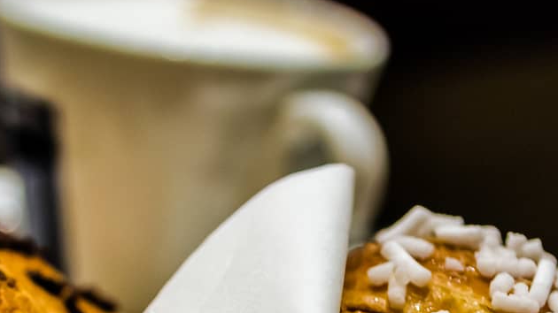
Query: What's the depth of the milk foam located at x=166, y=20 in this frame? Round it.
Result: ~16 inches
Query: Is the white coffee cup located at x=169, y=106 less than 30 inches out from the lens? Return a boolean.
Result: True
Query: So how far away from us is the cup handle located at x=337, y=141 in this picture? Round it.
Result: ~13 inches
Query: Give me the range from the camera to the spot at x=106, y=215. Round it.
Result: ~15 inches
Query: Distance of the spot at x=171, y=231 from the lens? Round it.
Result: ~14 inches
Query: What is the distance between the milk foam located at x=166, y=20 and the cup handle located at x=337, y=141, measured point to point? Round it.
Result: ~4 inches
Query: Along the viewing direction, how far away is the spot at x=47, y=181? Round it.
Result: ~15 inches
